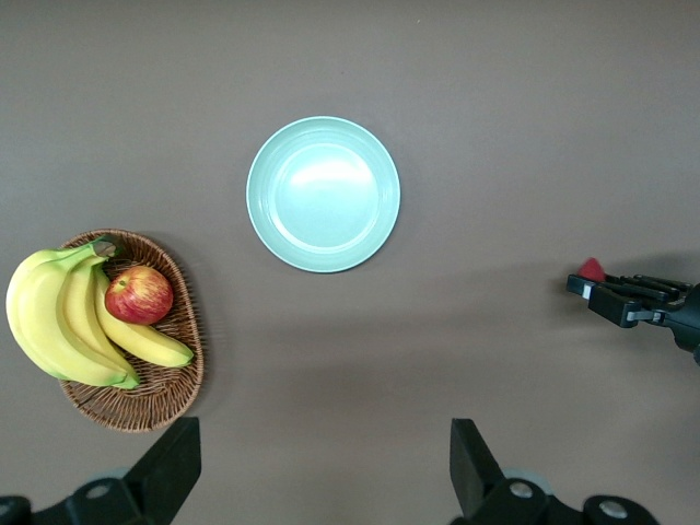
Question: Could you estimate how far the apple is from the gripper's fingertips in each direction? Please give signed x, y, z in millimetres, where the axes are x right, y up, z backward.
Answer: (-249, 29, -347)

